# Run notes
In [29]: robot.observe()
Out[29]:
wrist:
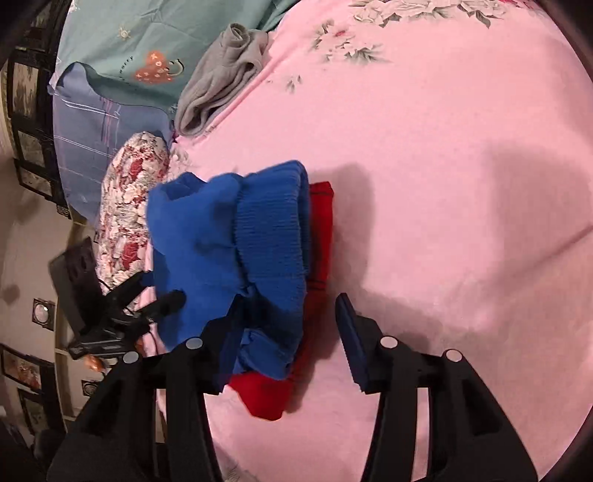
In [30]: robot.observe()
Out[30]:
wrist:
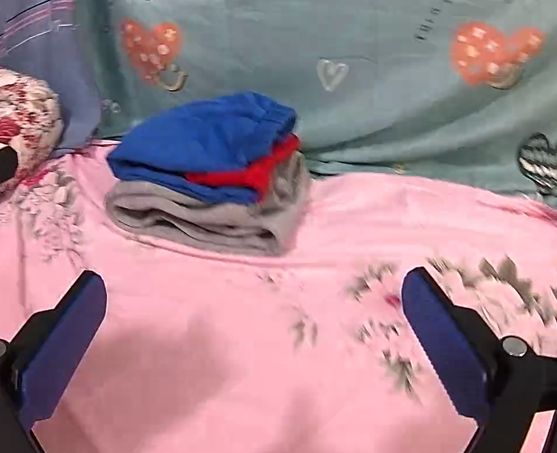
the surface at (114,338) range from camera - 33.6 centimeters
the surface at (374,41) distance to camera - 47.8 centimeters
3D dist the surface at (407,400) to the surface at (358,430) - 5.4 centimeters
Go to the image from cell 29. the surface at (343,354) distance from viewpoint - 12.2 centimeters
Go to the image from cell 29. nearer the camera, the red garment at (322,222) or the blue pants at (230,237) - the blue pants
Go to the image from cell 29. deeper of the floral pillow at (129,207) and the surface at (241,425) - the floral pillow at (129,207)
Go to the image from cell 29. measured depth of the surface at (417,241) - 11.2 centimeters
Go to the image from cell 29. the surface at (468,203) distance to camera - 9.5 centimeters
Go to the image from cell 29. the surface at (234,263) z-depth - 11.7 centimeters
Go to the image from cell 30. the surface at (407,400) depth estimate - 28.8 centimeters
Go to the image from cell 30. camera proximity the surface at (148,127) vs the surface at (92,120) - the surface at (148,127)
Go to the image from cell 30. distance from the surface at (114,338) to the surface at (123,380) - 5.6 centimeters
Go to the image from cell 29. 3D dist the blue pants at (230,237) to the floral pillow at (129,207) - 65.9 centimeters
